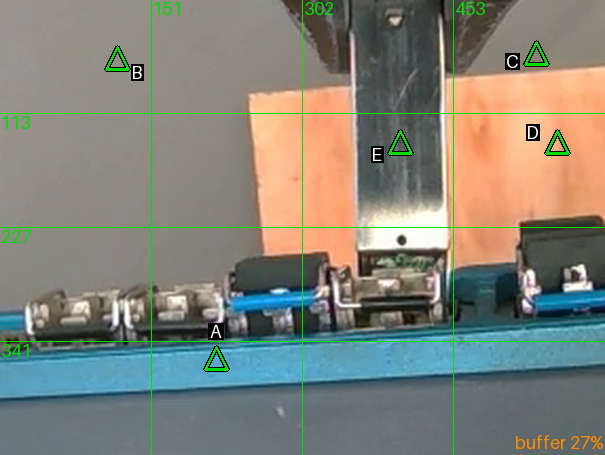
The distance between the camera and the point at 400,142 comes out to 11.9 centimetres.
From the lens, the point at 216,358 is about 10.3 centimetres away.
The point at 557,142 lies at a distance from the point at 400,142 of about 26.9 centimetres.
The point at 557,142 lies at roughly 36.7 centimetres from the camera.
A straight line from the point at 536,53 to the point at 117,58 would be 20.7 centimetres long.
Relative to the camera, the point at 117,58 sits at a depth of 42.2 centimetres.
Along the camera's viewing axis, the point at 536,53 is 37.0 centimetres out.
